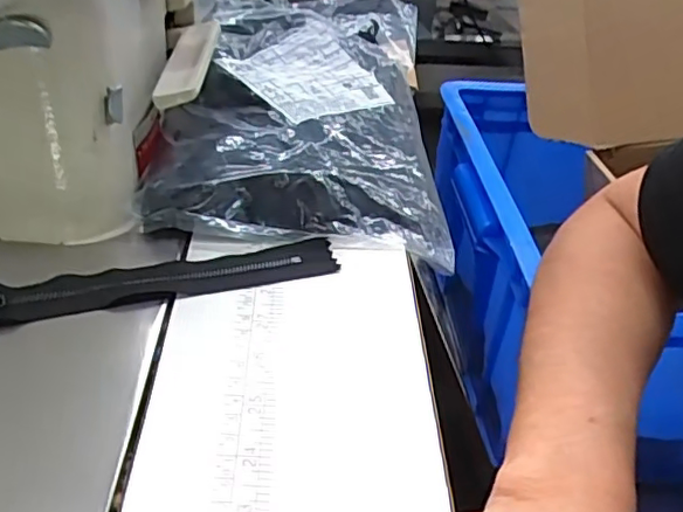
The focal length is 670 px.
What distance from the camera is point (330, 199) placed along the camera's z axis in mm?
370

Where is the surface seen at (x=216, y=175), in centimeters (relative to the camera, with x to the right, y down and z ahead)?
(-6.7, -4.3, 35.7)

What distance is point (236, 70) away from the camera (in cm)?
43.2

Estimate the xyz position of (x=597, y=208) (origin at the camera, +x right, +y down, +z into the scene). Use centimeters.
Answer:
(14.0, -2.6, 37.4)

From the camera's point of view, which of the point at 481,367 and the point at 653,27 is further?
the point at 653,27

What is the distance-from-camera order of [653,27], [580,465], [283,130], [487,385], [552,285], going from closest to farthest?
[580,465]
[552,285]
[283,130]
[487,385]
[653,27]

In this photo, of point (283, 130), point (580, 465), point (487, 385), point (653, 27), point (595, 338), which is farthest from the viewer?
point (653, 27)

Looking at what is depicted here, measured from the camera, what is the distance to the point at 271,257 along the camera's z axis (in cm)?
35.3

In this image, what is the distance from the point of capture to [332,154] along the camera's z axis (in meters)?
0.388

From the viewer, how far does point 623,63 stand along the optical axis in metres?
0.856

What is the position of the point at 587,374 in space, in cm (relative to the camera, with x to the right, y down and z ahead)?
(10.3, 5.0, 28.5)

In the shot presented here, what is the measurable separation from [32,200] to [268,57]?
19.6cm

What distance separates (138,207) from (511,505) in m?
0.234

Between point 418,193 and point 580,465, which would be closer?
point 580,465

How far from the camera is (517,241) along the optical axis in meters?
0.489

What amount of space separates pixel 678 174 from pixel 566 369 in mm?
110

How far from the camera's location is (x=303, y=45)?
46.5 centimetres

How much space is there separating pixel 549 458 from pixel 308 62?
30.9 centimetres

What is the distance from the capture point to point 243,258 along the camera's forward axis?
0.351m

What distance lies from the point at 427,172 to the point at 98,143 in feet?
0.647

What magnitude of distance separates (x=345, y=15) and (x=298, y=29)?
12.4cm

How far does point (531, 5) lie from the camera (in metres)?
0.727

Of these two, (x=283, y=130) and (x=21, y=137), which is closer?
(x=21, y=137)
